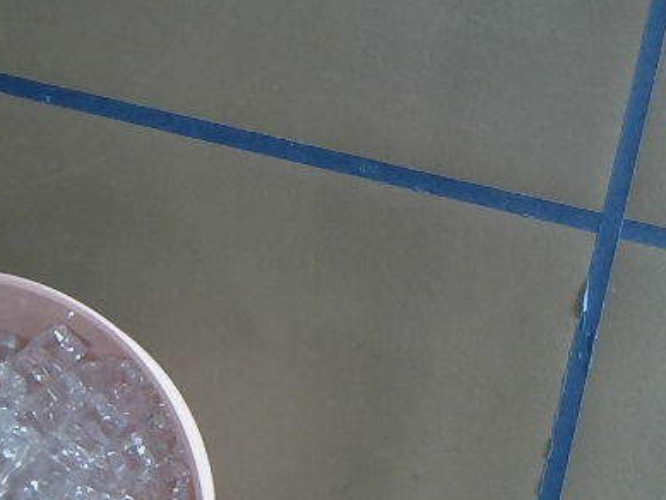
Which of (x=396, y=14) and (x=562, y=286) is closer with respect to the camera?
(x=562, y=286)

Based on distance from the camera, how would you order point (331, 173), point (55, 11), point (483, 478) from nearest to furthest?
point (483, 478)
point (331, 173)
point (55, 11)

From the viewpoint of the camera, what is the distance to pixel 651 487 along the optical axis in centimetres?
35.9

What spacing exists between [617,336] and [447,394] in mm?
86

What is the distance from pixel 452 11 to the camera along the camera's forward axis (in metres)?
0.40

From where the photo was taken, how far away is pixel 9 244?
1.345 ft

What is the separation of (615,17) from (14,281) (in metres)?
0.30

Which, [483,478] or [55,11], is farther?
[55,11]

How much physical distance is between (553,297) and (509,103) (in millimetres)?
99

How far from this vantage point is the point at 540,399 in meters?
0.37

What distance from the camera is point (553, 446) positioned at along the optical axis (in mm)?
366

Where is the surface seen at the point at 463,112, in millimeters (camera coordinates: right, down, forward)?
(65, -69, 391)

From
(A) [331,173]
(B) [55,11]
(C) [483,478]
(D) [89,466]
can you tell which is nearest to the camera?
(D) [89,466]

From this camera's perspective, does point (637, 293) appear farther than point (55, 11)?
No

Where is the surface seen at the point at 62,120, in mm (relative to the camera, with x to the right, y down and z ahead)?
(-137, -66, 415)

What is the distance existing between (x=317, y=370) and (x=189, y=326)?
0.219ft

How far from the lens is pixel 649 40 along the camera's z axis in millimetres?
385

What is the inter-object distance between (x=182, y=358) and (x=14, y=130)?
0.15 metres

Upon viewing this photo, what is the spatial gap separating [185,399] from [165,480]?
0.05 meters

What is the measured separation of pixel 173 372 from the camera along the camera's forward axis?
0.39 metres

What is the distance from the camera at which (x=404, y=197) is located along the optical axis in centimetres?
38.9

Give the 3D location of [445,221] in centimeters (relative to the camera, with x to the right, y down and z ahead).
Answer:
(5.5, -1.4, 38.5)

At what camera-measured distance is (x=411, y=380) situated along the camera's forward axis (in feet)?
1.24
